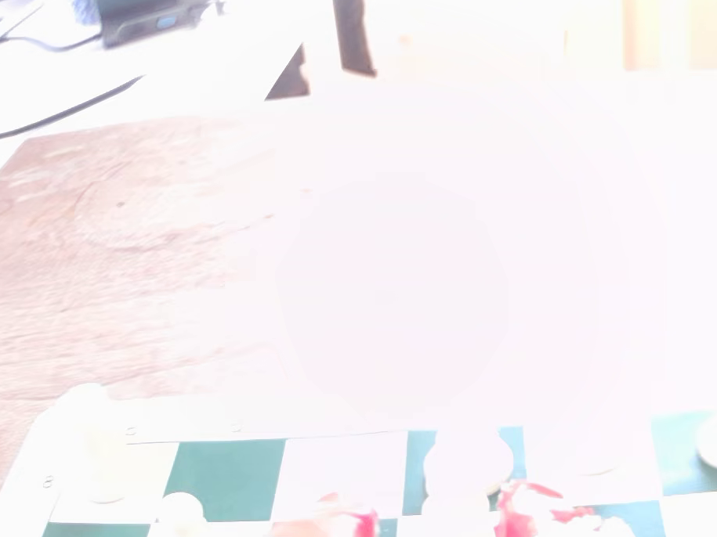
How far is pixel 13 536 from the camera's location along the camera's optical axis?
0.28 metres

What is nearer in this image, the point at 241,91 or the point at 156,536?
the point at 156,536

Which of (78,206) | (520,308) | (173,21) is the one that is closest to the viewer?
(520,308)

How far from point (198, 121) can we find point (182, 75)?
10.5 centimetres

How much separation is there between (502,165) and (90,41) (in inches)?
17.54

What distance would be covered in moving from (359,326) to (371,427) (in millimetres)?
56

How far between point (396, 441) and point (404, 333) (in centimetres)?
5.8

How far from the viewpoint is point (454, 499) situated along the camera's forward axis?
0.883ft

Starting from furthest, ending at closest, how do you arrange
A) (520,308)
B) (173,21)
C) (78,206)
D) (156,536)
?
(173,21) → (78,206) → (520,308) → (156,536)

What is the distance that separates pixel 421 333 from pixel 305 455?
7.0cm

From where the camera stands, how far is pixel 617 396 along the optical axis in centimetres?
29.7

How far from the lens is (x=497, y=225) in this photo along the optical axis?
0.40 meters

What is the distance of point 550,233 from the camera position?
0.39 metres

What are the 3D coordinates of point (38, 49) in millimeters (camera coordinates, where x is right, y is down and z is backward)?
(-279, -193, -774)

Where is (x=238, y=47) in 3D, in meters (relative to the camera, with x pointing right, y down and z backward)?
(-0.087, -0.160, -0.674)

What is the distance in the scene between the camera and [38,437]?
31.8cm

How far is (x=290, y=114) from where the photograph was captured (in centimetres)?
53.6

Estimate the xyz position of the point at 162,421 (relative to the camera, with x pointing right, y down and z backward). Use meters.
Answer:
(-0.066, 0.051, -0.319)

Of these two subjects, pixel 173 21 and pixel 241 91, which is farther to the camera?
pixel 173 21

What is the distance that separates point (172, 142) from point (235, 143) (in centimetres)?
4.1

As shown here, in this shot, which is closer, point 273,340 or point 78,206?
point 273,340

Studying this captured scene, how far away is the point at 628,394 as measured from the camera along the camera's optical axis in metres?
0.30

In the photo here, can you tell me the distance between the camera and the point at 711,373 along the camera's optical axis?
0.987ft
